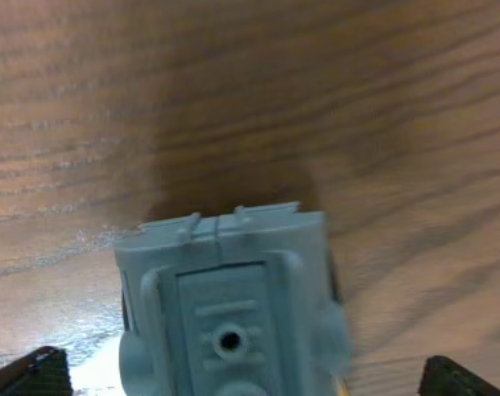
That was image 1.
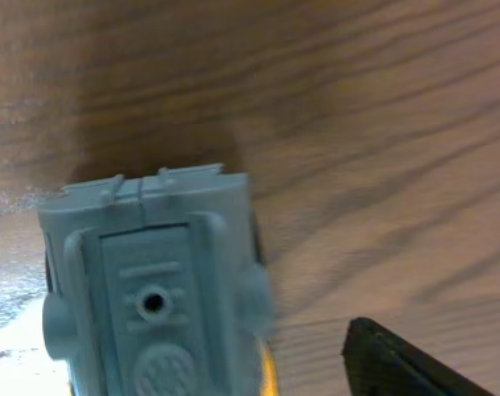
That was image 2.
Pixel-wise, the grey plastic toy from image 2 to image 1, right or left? right
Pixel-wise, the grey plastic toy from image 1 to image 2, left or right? left
